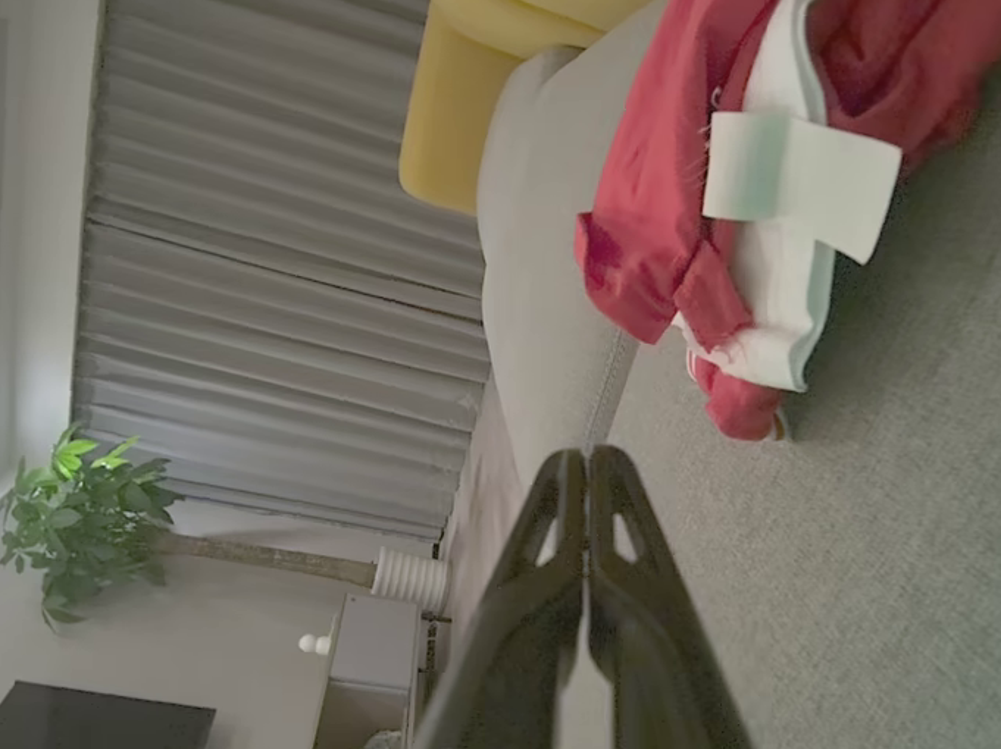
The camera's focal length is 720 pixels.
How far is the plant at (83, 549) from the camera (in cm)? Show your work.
True size ≈ 76.9 cm
Opposite edges: (67, 623), (107, 450)
Size in the image = sqrt((107 - 67)^2 + (623 - 450)^2) = 178 px
Distance from the camera = focal length * true size / size in the image = 720 * 76.9 / 178 = 311.1 cm
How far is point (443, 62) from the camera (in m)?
2.566
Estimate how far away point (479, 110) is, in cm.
267.1
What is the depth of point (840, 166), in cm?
16.1
